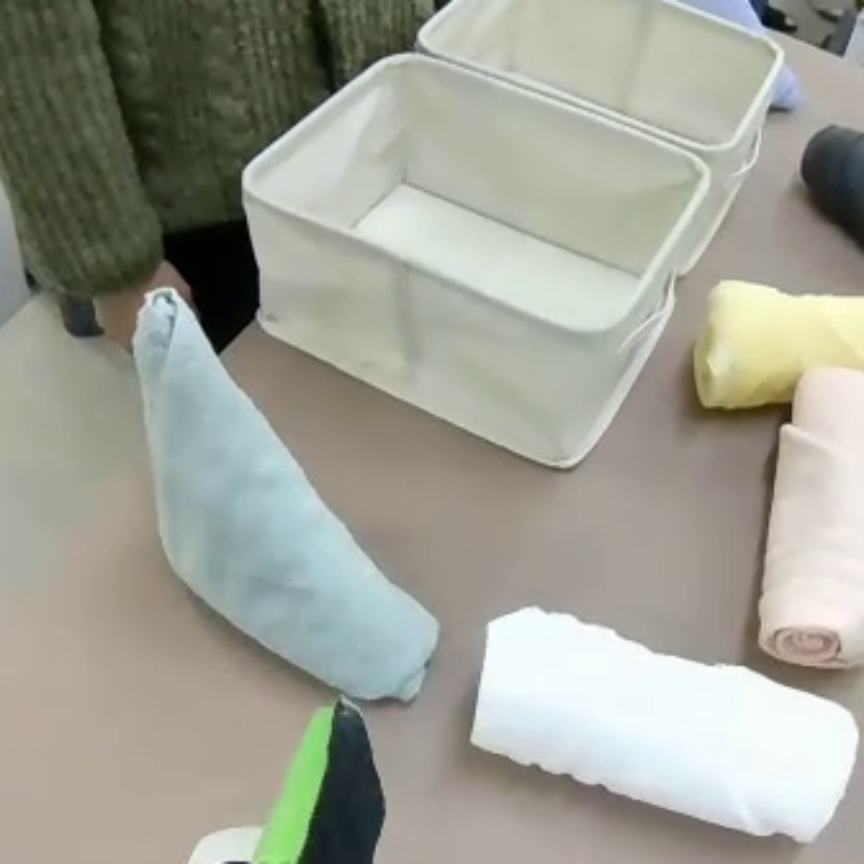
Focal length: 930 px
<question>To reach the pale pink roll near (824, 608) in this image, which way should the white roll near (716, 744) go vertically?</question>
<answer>Up.</answer>
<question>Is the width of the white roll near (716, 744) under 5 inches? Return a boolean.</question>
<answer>True</answer>
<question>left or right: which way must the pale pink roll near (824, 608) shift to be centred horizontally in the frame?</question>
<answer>Left.</answer>
